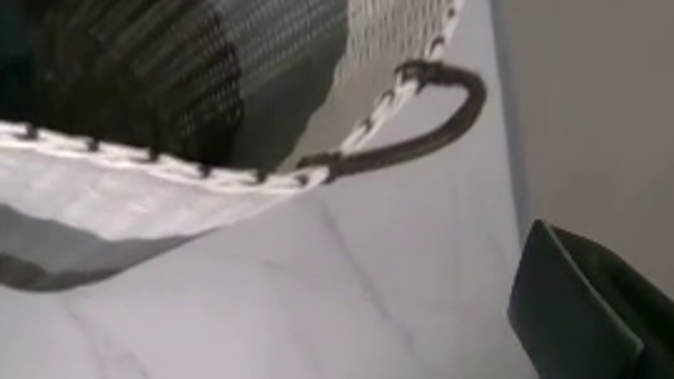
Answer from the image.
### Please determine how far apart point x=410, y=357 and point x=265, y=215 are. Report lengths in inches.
10.9 inches.

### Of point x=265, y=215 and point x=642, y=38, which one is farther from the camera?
Point x=642, y=38.

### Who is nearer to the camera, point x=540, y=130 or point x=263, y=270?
Point x=263, y=270.

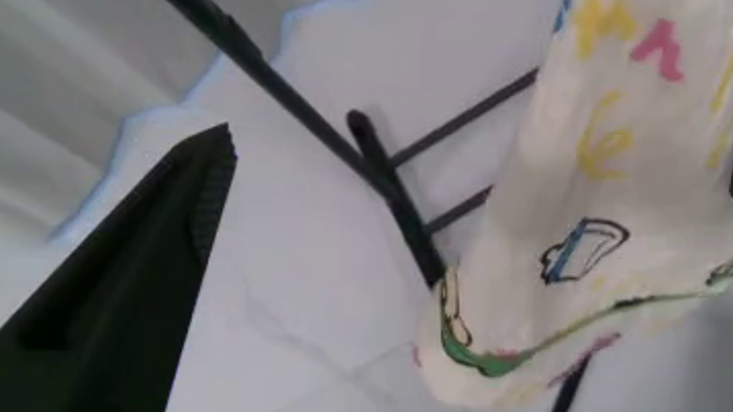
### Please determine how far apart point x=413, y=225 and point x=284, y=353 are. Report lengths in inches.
11.5 inches.

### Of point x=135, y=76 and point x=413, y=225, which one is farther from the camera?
Point x=135, y=76.

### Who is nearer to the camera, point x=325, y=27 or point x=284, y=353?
Point x=284, y=353.

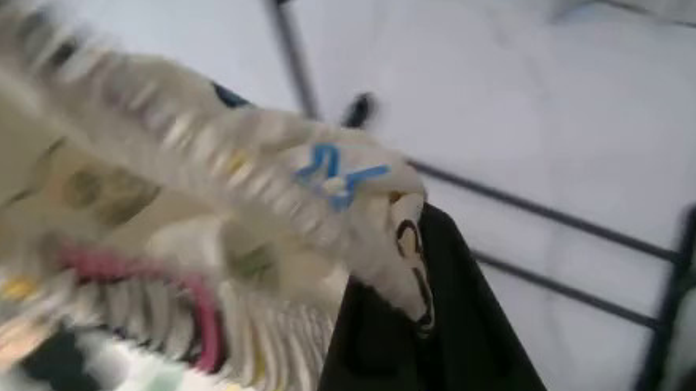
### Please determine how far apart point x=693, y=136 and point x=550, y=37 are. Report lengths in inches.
14.8 inches.

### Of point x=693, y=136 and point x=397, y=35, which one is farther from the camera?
Point x=397, y=35.

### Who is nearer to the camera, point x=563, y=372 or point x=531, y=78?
Point x=563, y=372.

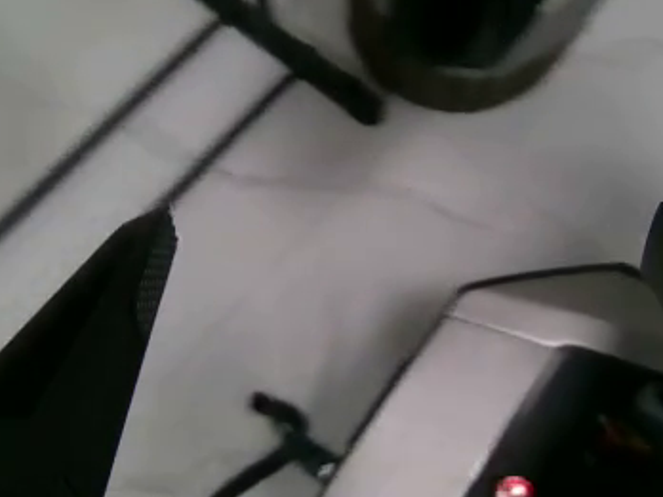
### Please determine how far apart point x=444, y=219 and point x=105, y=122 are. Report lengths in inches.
18.6 inches.

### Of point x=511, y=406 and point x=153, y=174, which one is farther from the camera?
Point x=153, y=174.

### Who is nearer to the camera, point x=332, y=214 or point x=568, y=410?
Point x=568, y=410.

